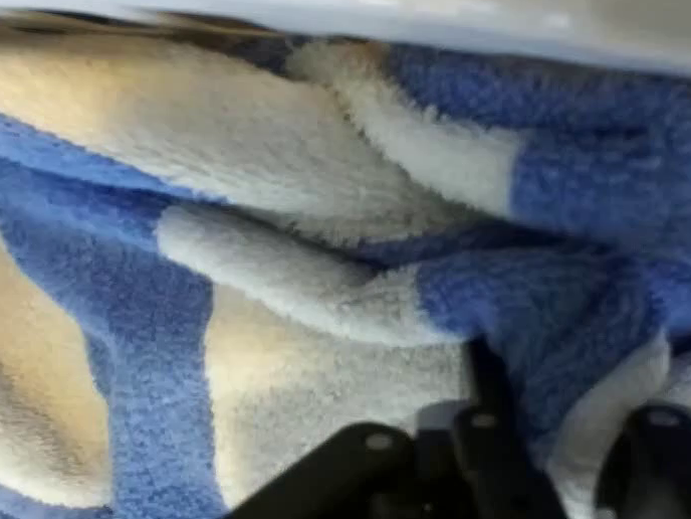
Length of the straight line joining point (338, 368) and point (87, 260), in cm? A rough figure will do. 7
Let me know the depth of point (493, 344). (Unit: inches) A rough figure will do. 5
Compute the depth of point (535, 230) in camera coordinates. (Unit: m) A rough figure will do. 0.13
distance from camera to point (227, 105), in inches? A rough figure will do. 5
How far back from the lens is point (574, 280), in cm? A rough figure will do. 13
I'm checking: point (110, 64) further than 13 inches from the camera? no
